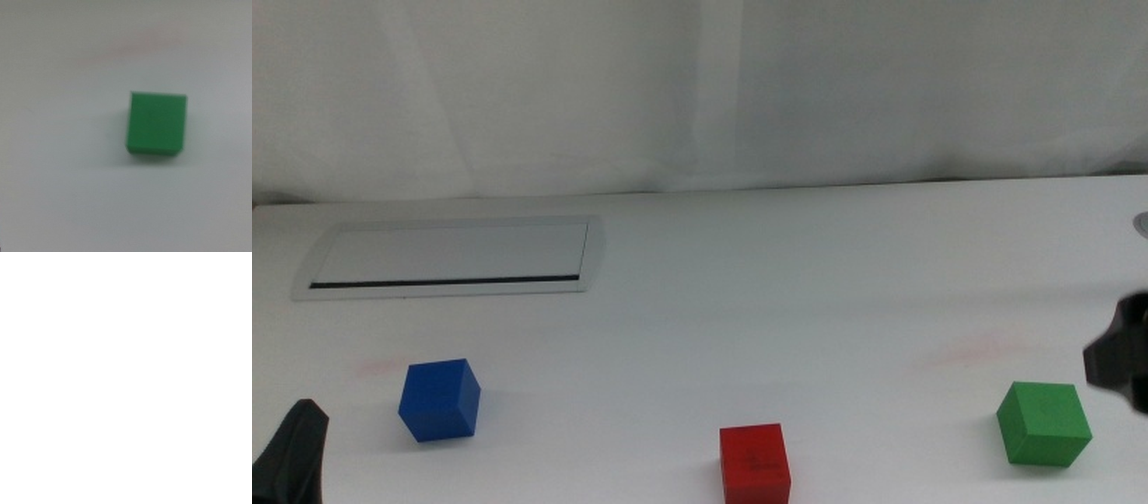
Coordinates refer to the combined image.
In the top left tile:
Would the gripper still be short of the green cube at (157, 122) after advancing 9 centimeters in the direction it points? Yep
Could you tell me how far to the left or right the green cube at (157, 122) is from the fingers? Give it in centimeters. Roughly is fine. Maybe 2 centimeters to the right.
